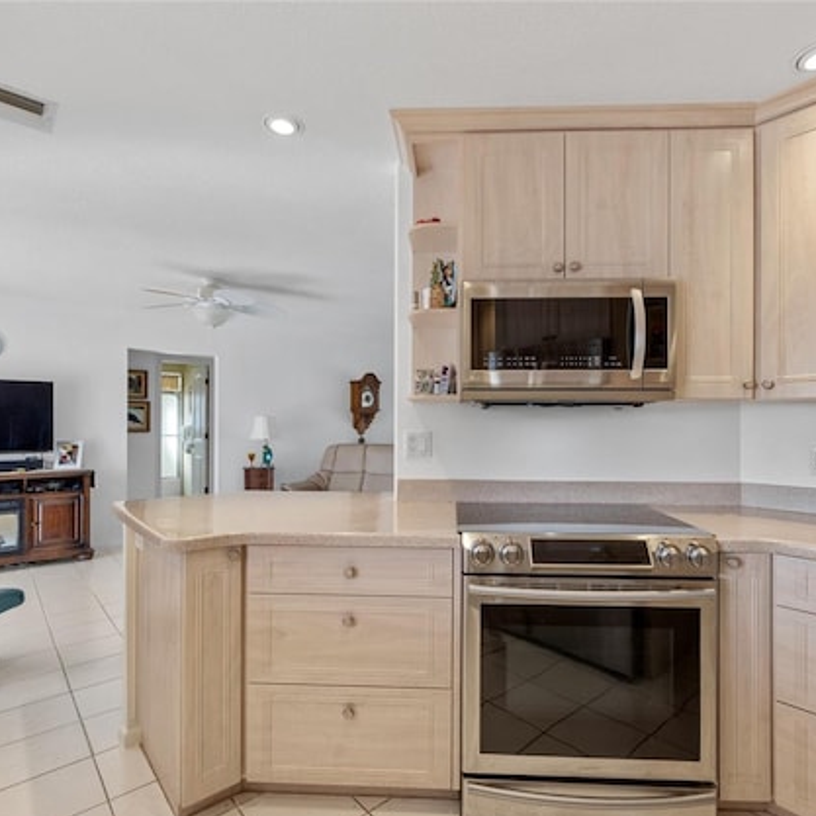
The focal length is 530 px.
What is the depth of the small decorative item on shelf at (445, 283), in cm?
204.3
